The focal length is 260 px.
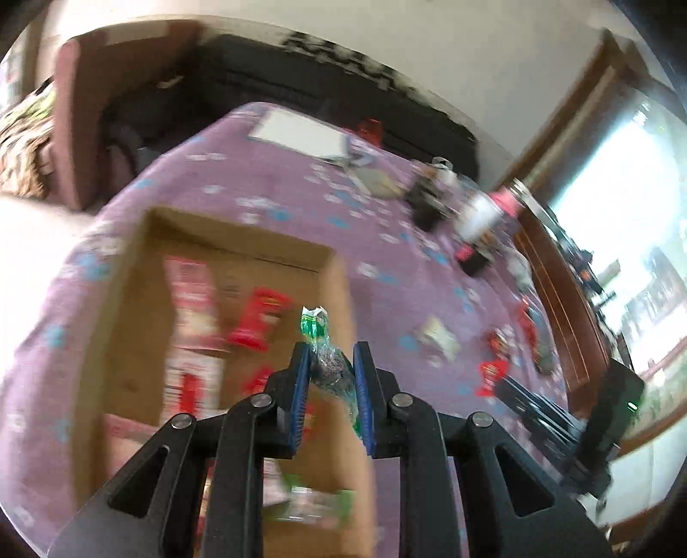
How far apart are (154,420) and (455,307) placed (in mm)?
405

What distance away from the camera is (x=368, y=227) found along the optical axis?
0.397 metres

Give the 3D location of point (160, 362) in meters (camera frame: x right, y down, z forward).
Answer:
(-0.132, 0.063, 0.169)

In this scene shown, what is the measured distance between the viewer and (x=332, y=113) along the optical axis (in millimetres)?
1201

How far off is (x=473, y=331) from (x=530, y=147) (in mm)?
1657

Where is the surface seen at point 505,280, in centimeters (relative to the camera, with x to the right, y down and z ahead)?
(40.8, -0.3, 52.3)

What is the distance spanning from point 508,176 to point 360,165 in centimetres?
149.2

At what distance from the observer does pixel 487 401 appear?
296 millimetres

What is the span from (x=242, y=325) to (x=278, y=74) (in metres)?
1.431

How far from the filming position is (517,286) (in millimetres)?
542

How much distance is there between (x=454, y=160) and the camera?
1.398 m

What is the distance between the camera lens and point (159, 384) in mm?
159

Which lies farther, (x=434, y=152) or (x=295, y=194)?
(x=434, y=152)

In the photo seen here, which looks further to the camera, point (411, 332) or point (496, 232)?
point (496, 232)

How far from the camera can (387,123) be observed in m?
1.256

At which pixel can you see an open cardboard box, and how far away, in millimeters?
(129, 326), 170 millimeters

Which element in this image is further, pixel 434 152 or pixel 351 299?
pixel 434 152

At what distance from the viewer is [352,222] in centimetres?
38.7
